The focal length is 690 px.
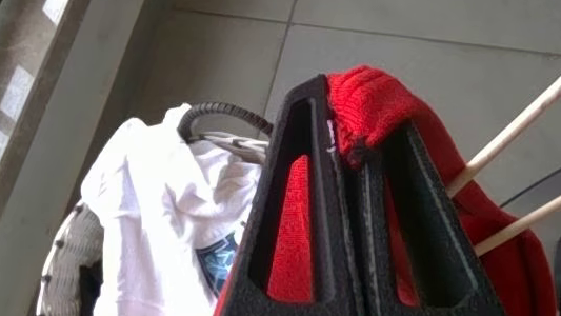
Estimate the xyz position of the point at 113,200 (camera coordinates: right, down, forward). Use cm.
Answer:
(-17.8, 4.5, 73.4)

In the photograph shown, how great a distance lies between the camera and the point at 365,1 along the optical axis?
1.196 metres

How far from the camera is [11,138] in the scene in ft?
2.924

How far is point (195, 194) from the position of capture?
72.3 centimetres

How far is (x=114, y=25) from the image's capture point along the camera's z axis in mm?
1107

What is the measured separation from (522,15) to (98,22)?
0.694 m

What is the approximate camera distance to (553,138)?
1049mm

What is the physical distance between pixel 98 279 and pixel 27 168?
249 mm

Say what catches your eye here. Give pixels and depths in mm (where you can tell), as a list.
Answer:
- red garment (378, 110)
- laundry basket (55, 288): 751 mm

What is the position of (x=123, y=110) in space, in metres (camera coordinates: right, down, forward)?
(-0.269, -0.084, 1.179)

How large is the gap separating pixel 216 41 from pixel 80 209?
539mm

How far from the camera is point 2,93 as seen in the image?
92.2cm

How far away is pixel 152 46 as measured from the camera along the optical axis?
1232mm

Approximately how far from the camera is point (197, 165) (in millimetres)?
719
